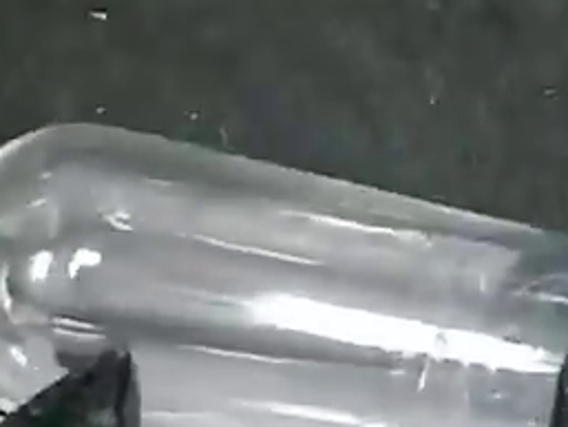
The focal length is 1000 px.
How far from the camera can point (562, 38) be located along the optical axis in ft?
0.543

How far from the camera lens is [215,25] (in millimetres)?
148

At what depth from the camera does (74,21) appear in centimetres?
14.2

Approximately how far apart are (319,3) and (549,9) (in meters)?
0.038

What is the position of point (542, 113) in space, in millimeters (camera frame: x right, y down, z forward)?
(43, -16, 170)

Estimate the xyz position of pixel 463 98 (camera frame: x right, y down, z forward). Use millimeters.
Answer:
(29, -19, 164)

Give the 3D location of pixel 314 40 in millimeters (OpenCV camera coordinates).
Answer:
(5, -26, 153)

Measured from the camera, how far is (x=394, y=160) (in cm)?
16.5

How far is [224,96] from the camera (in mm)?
152

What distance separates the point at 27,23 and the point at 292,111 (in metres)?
0.042

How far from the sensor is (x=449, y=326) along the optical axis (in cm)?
13.6

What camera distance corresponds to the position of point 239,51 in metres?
0.151

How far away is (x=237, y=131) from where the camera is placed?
0.155m

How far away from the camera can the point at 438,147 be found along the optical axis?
6.55 inches
